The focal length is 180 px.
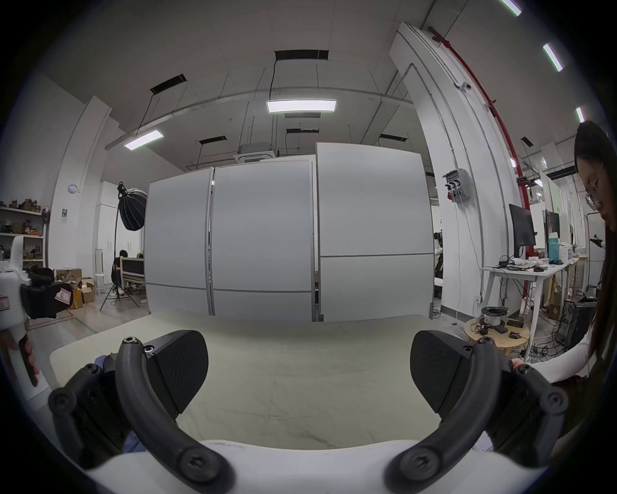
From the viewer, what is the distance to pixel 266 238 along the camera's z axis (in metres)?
1.583

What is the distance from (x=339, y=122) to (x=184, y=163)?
24.248 feet

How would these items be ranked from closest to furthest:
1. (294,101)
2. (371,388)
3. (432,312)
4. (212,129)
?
1. (371,388)
2. (432,312)
3. (294,101)
4. (212,129)

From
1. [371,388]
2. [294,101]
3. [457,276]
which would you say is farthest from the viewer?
[294,101]

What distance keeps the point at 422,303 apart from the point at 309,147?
24.529ft

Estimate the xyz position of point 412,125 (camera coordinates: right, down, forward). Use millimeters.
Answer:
(3937, -4589, 5179)

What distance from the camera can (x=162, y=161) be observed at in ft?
19.847

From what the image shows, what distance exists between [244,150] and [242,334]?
4520 mm

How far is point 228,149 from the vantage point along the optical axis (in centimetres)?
661.5

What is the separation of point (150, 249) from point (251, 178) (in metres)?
1.420

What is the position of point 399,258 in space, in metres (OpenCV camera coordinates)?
(0.856, 0.104, 1.570)

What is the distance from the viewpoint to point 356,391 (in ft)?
1.577

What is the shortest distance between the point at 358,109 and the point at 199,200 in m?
5.941

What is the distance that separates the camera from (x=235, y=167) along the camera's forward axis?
1609 millimetres

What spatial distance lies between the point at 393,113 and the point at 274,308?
217.20 inches

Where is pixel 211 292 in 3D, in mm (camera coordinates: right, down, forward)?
(-928, 430, 1565)

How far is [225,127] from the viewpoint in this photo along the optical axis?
5.271 metres

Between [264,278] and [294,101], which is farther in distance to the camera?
[294,101]

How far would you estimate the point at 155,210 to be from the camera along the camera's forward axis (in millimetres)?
1585

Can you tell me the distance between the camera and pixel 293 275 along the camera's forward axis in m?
1.572

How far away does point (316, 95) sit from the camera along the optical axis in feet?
11.554

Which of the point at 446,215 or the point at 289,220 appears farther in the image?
the point at 446,215

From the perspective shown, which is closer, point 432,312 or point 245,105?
point 432,312
